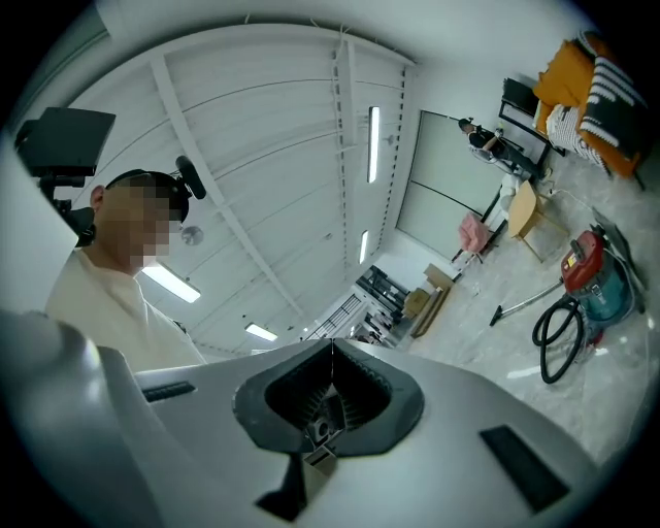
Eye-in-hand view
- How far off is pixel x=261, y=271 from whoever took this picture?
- 2.39 m
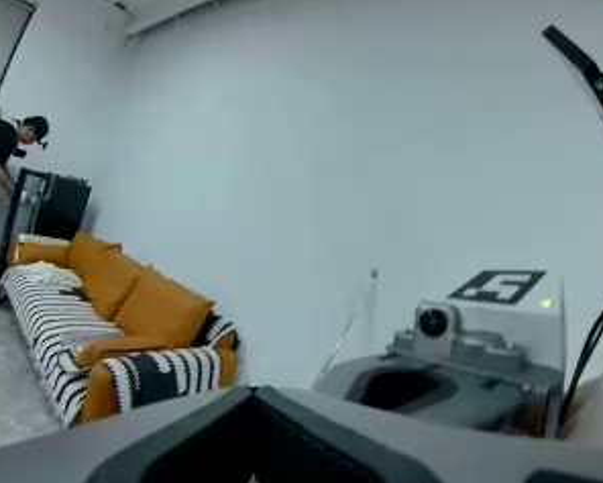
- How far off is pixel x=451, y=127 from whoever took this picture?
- 1.14 m
